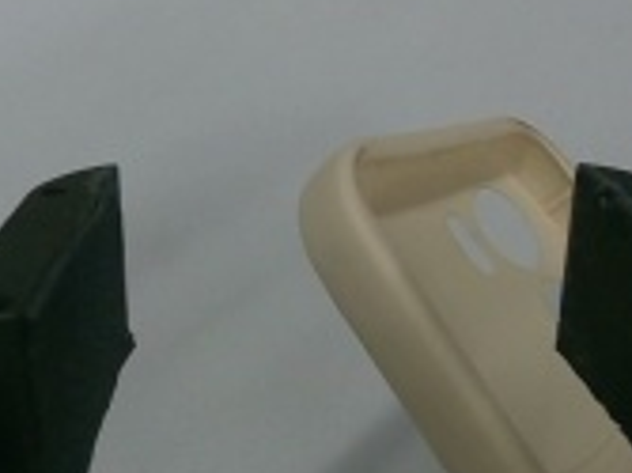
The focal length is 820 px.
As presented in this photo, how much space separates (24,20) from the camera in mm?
274

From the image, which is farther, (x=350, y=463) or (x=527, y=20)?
(x=527, y=20)

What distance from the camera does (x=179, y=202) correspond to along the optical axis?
251mm

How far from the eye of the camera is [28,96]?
0.260m

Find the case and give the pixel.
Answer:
[459,281]

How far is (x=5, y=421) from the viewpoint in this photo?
0.235 feet

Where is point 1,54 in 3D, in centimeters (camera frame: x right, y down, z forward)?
(-10.5, -6.1, 26.6)

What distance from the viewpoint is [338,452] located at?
0.225 m

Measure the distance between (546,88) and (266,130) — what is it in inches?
4.06

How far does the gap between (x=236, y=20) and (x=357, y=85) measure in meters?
0.050

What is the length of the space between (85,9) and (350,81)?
96mm

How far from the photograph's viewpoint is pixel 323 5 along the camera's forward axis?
297 mm

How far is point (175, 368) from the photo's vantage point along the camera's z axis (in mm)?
228

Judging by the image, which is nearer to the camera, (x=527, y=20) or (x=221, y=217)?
(x=221, y=217)

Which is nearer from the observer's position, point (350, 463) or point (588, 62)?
point (350, 463)

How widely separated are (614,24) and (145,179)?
0.190m

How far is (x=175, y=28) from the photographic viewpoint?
282 mm

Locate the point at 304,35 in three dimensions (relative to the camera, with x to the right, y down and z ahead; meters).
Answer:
(-0.004, -0.072, 0.289)
